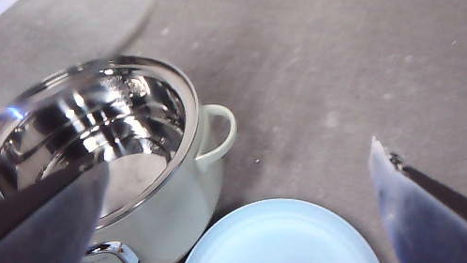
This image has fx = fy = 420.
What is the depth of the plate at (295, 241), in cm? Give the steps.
True size ≈ 18.1 cm
Edges: (191, 252), (373, 252)
Apparent size = 373 - 191 = 182 px
Distance = focal length · true size / apparent size = 420 · 18.1 / 182 = 41.8 cm
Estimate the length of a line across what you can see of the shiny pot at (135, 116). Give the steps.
True size ≈ 24.8 cm
Edges: (29, 91), (193, 242)
Apparent size = √((193 - 29)² + (242 - 91)²) = 223 px
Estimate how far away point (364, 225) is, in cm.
45.4
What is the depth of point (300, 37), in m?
0.699
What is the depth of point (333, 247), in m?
0.435
